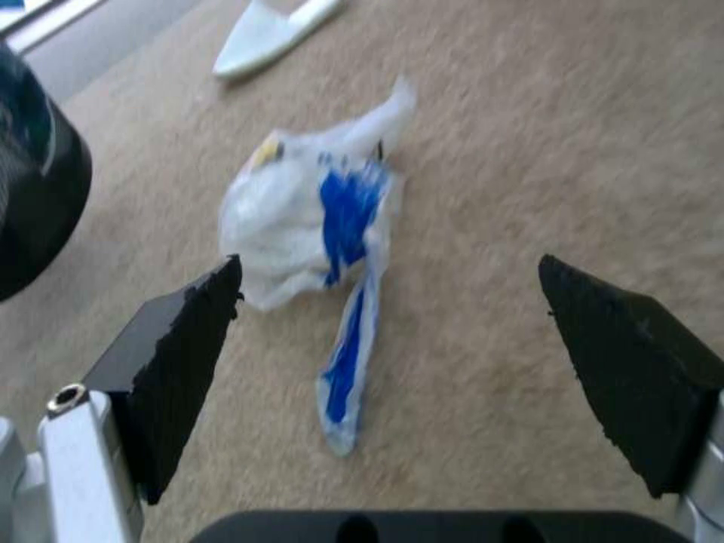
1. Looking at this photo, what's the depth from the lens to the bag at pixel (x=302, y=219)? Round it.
That's 10 in.
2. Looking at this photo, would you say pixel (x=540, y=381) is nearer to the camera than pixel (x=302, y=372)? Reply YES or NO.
YES.
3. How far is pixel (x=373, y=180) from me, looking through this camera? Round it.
Looks like 8 in.
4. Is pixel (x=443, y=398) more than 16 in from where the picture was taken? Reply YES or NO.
NO.
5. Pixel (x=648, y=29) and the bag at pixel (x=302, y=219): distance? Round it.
Roughly 12 in.
